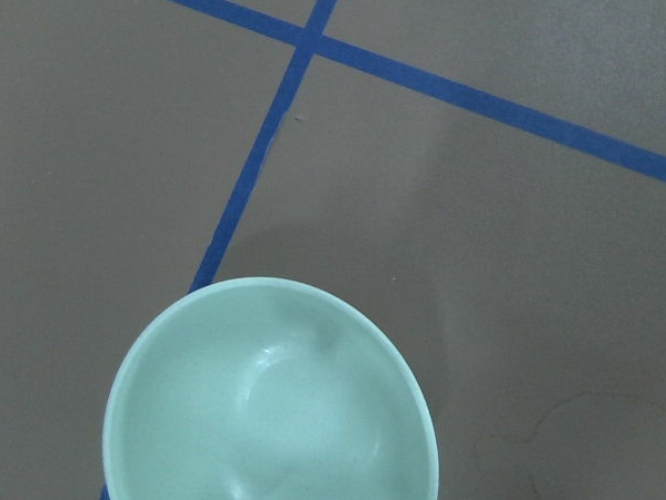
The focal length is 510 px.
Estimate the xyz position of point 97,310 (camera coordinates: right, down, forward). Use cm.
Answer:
(-12.9, 3.3, 28.2)

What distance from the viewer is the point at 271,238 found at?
0.259 meters

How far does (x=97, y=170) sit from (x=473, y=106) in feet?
0.665

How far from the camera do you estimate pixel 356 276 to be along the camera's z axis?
248 mm

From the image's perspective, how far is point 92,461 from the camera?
11.04 inches

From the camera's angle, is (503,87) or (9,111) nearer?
(503,87)

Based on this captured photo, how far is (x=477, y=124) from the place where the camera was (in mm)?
236

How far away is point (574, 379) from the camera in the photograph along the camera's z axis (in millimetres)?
224

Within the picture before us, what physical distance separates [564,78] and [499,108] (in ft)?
0.099

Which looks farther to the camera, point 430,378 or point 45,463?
point 45,463

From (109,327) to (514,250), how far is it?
0.213 meters

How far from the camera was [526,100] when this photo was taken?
0.759ft

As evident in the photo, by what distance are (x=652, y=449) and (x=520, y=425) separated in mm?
53

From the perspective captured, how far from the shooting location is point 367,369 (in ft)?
0.739

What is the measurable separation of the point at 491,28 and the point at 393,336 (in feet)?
0.494

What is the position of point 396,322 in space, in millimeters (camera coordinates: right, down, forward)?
(30, 34, 243)

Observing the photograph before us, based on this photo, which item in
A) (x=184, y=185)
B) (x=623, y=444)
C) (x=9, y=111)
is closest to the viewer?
(x=623, y=444)

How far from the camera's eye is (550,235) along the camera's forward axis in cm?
22.7

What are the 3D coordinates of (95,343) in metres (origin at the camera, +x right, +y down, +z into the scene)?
(-0.130, 0.051, 0.282)

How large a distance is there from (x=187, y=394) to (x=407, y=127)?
0.526 ft

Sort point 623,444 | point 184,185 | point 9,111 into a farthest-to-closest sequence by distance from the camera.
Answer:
point 9,111, point 184,185, point 623,444

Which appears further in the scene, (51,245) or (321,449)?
(51,245)

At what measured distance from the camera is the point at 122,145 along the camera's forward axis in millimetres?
281
